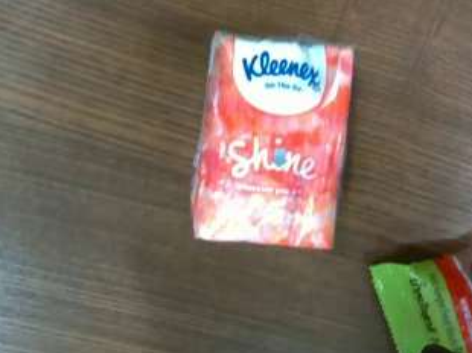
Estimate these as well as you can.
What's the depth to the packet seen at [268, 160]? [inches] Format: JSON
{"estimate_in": 6.9}
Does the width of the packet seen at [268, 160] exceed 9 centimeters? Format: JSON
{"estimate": false}
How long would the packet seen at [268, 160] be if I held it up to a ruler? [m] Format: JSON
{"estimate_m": 0.073}
